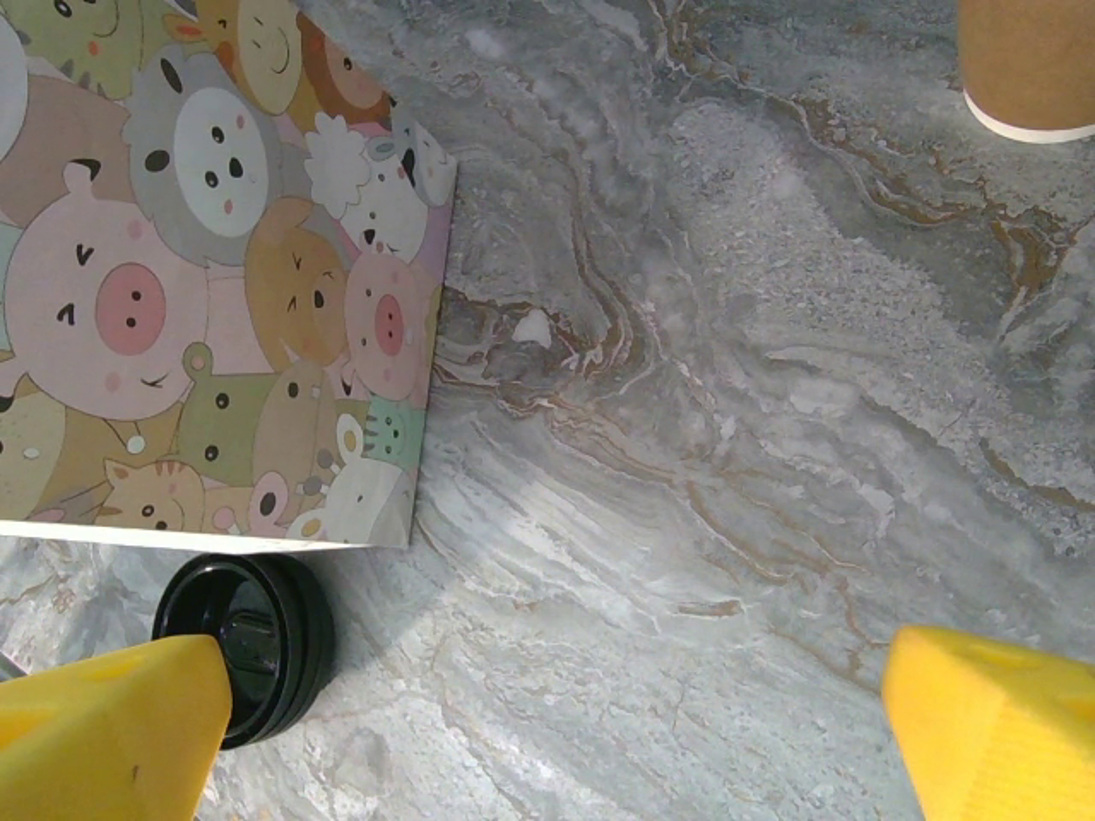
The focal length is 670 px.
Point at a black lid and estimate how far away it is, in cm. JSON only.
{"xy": [264, 608], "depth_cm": 32.4}
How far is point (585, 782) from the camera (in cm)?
26.5
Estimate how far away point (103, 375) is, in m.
0.19
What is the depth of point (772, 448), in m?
0.26
